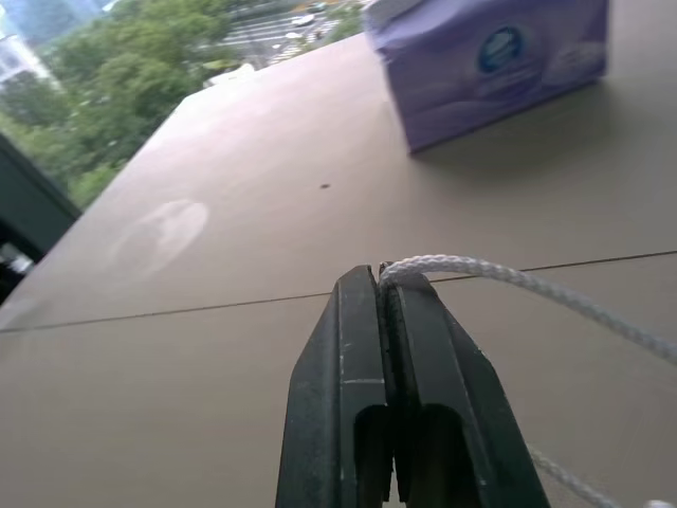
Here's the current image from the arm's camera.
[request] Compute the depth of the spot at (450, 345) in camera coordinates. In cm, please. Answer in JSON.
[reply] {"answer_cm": 6.8}
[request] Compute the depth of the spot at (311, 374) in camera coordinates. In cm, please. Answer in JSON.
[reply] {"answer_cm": 6.7}
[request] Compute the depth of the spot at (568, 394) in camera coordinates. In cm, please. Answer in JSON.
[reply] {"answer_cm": 11.0}
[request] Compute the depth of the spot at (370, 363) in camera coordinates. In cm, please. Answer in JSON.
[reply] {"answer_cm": 6.4}
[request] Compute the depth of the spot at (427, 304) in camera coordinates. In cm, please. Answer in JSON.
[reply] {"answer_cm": 7.6}
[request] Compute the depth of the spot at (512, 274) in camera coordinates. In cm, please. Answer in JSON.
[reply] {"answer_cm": 8.8}
